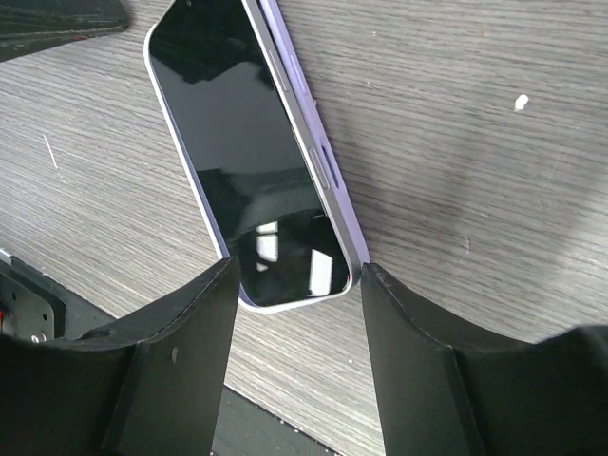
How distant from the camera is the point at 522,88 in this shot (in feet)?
0.427

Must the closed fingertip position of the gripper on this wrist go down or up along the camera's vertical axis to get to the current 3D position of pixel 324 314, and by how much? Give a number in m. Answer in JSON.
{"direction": "down", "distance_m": 0.026}

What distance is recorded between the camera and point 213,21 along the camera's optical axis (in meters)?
0.159

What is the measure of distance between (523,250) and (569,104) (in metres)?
0.054

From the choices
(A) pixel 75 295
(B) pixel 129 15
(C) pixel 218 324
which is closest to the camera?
(C) pixel 218 324

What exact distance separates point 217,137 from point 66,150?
13.8cm

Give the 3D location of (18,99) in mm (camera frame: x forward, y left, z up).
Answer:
(256, 199, 89)

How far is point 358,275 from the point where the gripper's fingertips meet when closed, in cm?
2.8

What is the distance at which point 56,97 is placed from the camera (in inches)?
9.37

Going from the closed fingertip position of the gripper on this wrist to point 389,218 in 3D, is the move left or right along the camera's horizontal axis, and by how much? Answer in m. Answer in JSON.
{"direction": "right", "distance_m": 0.039}

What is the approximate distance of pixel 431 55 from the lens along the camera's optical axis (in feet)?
0.461

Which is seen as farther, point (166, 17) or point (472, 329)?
point (166, 17)

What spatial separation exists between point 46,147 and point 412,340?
10.95 inches

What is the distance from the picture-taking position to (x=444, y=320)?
0.285ft

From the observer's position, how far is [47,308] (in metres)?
0.280

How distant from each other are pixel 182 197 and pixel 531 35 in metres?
0.175

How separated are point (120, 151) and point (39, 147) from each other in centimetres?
8.2

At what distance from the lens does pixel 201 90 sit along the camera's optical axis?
17.0 cm

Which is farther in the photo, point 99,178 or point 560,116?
point 99,178

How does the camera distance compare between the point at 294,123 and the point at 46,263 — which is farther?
the point at 46,263

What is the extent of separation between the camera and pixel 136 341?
66mm

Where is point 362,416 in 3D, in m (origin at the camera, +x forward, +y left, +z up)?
(0.188, -0.029, -0.096)

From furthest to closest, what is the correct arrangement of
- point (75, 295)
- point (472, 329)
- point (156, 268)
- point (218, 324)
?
point (75, 295)
point (156, 268)
point (218, 324)
point (472, 329)

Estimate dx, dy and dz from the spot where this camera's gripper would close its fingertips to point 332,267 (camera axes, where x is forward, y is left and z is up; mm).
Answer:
(12, -14, 1)

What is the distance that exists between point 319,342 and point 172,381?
121mm

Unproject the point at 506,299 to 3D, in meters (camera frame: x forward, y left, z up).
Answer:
(0.147, -0.080, -0.029)

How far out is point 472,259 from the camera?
15.0 centimetres
